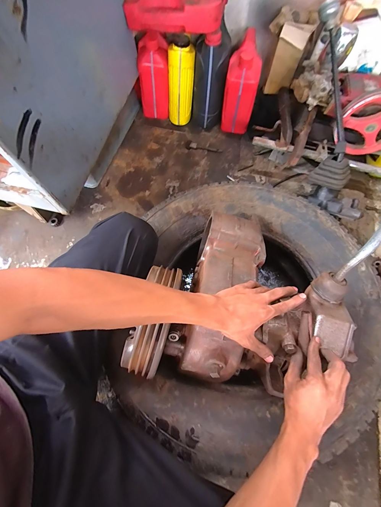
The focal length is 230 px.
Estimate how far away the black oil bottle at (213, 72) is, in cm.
89.7
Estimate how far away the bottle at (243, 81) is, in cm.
89.0
